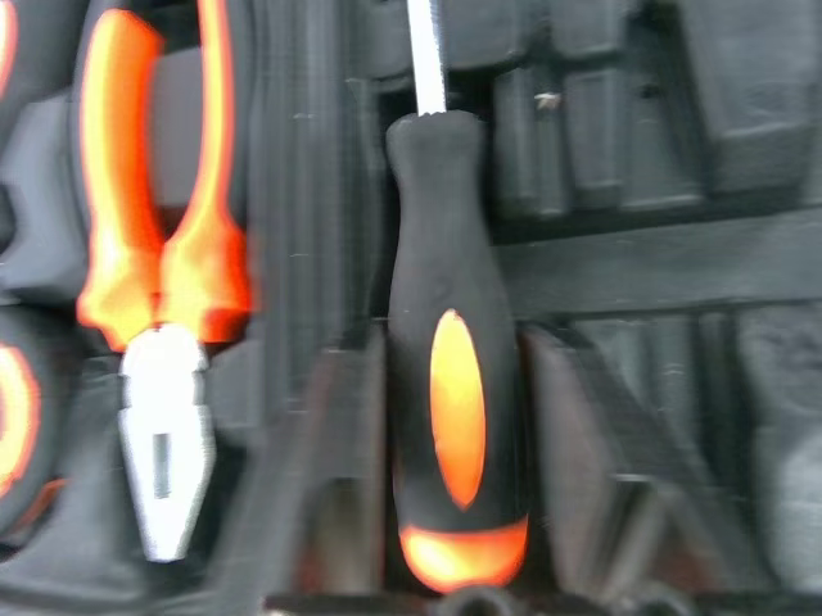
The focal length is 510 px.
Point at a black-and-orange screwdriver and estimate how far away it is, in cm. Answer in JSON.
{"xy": [456, 398], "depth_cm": 7.9}
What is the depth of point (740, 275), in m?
0.09
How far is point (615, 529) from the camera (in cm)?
6.1
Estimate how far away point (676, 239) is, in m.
0.10
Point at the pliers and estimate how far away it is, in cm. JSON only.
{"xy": [159, 276], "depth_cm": 11.7}
